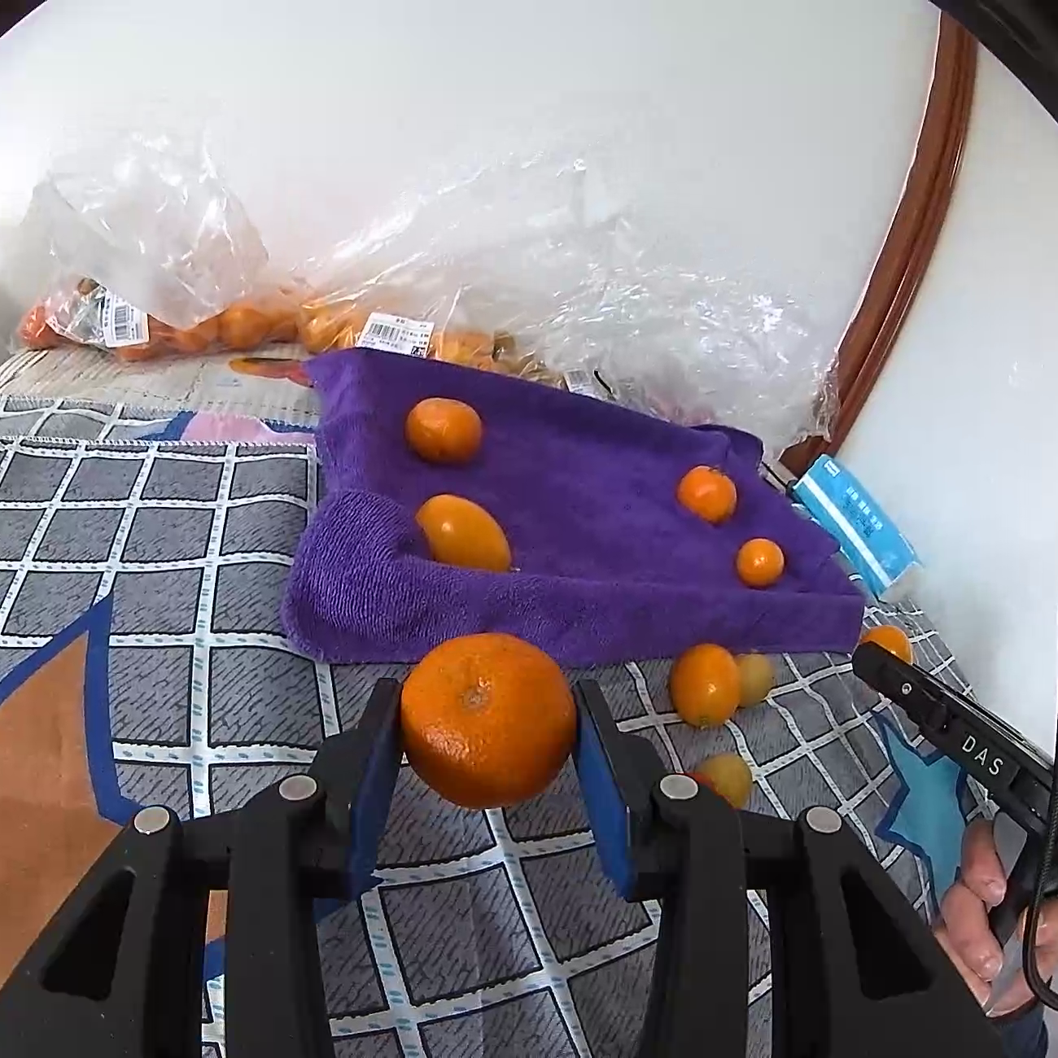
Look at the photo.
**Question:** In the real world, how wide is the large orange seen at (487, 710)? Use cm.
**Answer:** 3.8

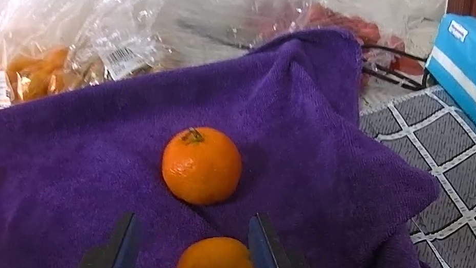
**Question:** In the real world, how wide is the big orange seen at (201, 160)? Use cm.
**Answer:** 4.3

